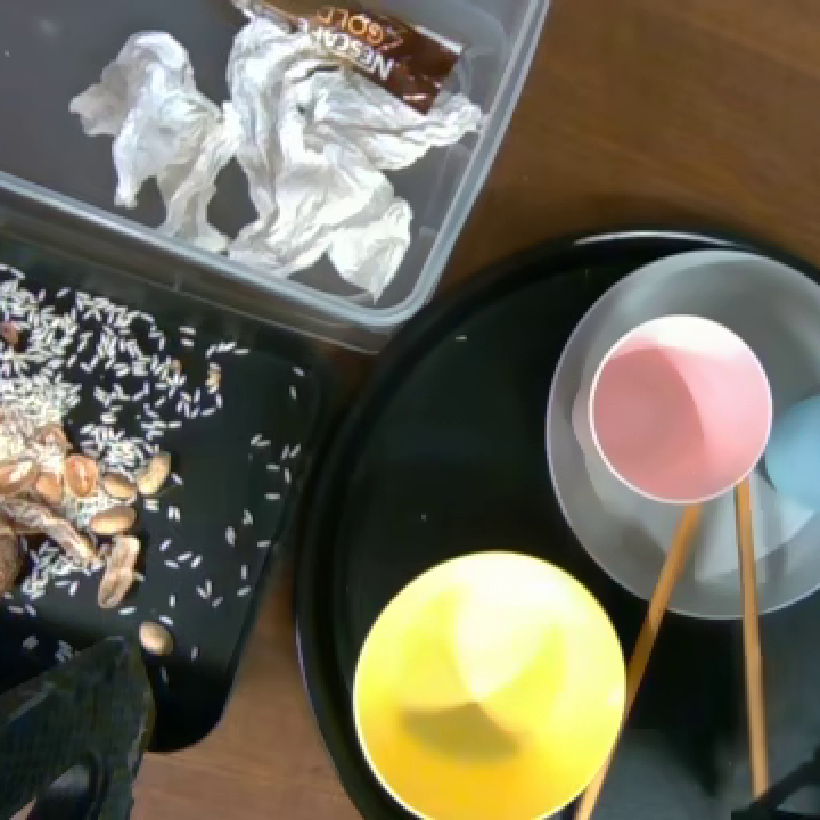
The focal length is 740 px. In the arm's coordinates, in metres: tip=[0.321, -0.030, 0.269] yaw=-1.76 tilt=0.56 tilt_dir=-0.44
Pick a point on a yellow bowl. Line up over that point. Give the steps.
Yellow bowl: at (484, 682)
Going straight down, the gripper lands at: (424, 527)
Error right in the image ≈ 0.030 m
Error up in the image ≈ -0.076 m
Image right, in the arm's axes = (cos(yaw), sin(yaw)) = (cos(-1.76), sin(-1.76)) = (-0.188, -0.982)
Image up, in the arm's axes = (-sin(yaw), cos(yaw)) = (0.982, -0.188)
Move = error right × image right + error up × image up = 0.030 × (-0.188, -0.982) + (-0.076) × (0.982, -0.188) = (-0.080, -0.015) m
New position = tip + move = (0.321, -0.030) + (-0.080, -0.015) = (0.241, -0.045) m
Distance to move = √((-0.080)² + (-0.015)²) = 0.081 m
Lined up already (within 0.02 m)? 0.081 ≥ 0.02, so no
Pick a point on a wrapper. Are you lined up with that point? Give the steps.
Wrapper: at (363, 46)
Going straight down, the gripper lands at: (424, 527)
Error right in the image ≈ -0.035 m
Error up in the image ≈ 0.226 m
Image right, in the arm's axes = (cos(yaw), sin(yaw)) = (cos(-1.76), sin(-1.76)) = (-0.188, -0.982)
Image up, in the arm's axes = (-sin(yaw), cos(yaw)) = (0.982, -0.188)
Move = error right × image right + error up × image up = -0.035 × (-0.188, -0.982) + 0.226 × (0.982, -0.188) = (0.229, -0.008) m
New position = tip + move = (0.321, -0.030) + (0.229, -0.008) = (0.550, -0.038) m
Distance to move = √(0.229² + (-0.008)²) = 0.229 m
Lined up (within 0.02 m)? 0.229 ≥ 0.02, so no
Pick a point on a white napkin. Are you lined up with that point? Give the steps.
White napkin: at (297, 158)
Going straight down, the gripper lands at: (424, 527)
Error right in the image ≈ -0.063 m
Error up in the image ≈ 0.171 m
Image right, in the arm's axes = (cos(yaw), sin(yaw)) = (cos(-1.76), sin(-1.76)) = (-0.188, -0.982)
Image up, in the arm's axes = (-sin(yaw), cos(yaw)) = (0.982, -0.188)
Move = error right × image right + error up × image up = -0.063 × (-0.188, -0.982) + 0.171 × (0.982, -0.188) = (0.180, 0.030) m
New position = tip + move = (0.321, -0.030) + (0.180, 0.030) = (0.501, 0.000) m
Distance to move = √(0.180² + 0.030²) = 0.182 m
Lined up (within 0.02 m)? 0.182 ≥ 0.02, so no
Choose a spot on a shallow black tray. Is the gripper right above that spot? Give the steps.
Shallow black tray: at (240, 616)
Going straight down, the gripper lands at: (424, 527)
Error right in the image ≈ -0.087 m
Error up in the image ≈ -0.042 m
Image right, in the arm's axes = (cos(yaw), sin(yaw)) = (cos(-1.76), sin(-1.76)) = (-0.188, -0.982)
Image up, in the arm's axes = (-sin(yaw), cos(yaw)) = (0.982, -0.188)
Move = error right × image right + error up × image up = -0.087 × (-0.188, -0.982) + (-0.042) × (0.982, -0.188) = (-0.025, 0.093) m
New position = tip + move = (0.321, -0.030) + (-0.025, 0.093) = (0.296, 0.063) m
Distance to move = √((-0.025)² + 0.093²) = 0.096 m
Lined up (within 0.02 m)? 0.096 ≥ 0.02, so no
